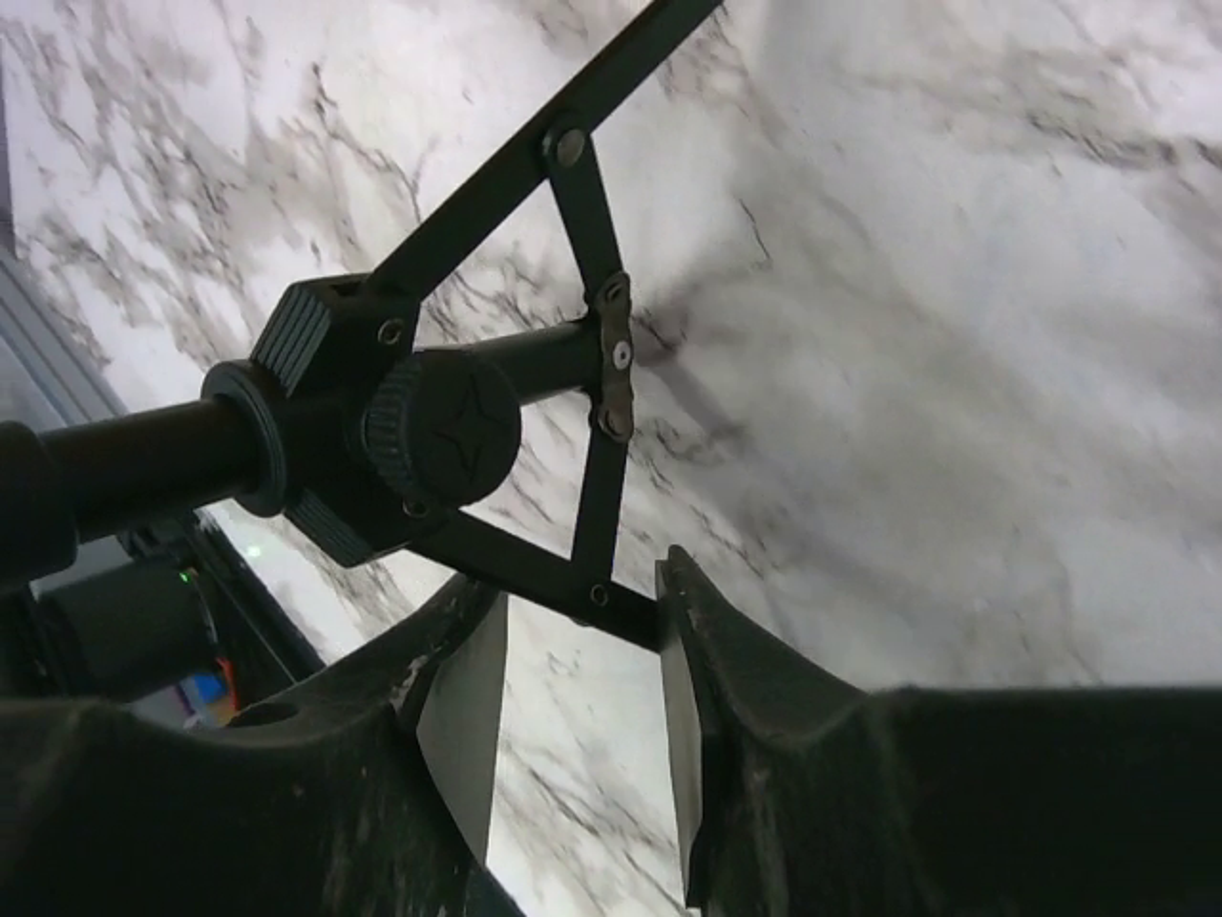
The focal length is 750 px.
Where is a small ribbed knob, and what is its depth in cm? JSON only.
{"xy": [443, 415], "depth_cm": 10.6}
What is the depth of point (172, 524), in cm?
37.2
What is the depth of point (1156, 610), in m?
0.126
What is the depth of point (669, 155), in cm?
15.9
